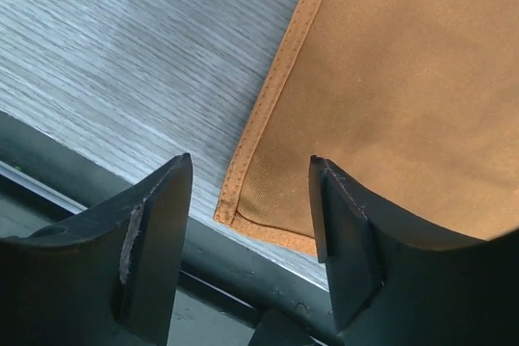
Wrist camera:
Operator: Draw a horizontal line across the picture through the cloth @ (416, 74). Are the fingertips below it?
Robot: yes
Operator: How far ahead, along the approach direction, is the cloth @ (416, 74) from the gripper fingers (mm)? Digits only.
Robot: 29
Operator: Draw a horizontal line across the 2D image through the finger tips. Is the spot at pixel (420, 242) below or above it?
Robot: below
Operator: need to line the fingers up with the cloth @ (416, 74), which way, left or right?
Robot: right
